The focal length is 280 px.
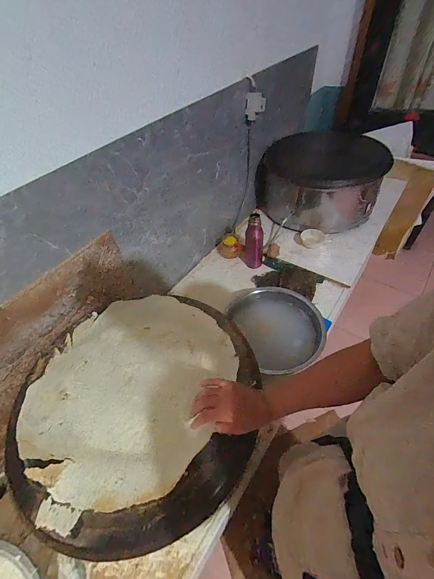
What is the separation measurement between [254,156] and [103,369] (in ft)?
3.674

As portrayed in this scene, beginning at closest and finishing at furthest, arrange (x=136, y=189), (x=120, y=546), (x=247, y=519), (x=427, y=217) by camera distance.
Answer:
1. (x=120, y=546)
2. (x=136, y=189)
3. (x=247, y=519)
4. (x=427, y=217)

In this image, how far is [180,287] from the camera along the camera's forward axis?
1143mm

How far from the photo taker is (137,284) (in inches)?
39.91

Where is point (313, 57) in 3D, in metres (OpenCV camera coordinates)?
(0.453, -1.087, 1.294)

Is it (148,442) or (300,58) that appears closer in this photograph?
(148,442)

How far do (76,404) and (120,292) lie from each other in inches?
17.03

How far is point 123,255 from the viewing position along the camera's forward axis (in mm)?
923

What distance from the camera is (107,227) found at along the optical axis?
82.7 cm

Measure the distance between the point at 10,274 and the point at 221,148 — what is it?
2.875 ft

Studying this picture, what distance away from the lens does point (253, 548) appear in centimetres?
101.9

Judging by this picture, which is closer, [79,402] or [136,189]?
[79,402]

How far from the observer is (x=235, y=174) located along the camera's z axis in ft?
4.166

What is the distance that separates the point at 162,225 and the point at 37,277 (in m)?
0.464

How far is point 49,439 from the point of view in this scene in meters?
0.554

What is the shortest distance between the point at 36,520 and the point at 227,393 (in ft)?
1.279

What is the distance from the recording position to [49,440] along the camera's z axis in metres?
0.554

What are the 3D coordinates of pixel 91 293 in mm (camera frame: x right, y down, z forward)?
(-395, 14, 868)

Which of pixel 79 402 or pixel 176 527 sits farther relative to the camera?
pixel 79 402

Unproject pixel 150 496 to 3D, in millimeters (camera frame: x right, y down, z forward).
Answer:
(-115, 355, 474)

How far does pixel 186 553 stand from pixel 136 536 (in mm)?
294

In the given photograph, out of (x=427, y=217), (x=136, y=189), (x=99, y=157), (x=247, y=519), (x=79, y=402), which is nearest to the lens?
(x=79, y=402)

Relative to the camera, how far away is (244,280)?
125.0 cm
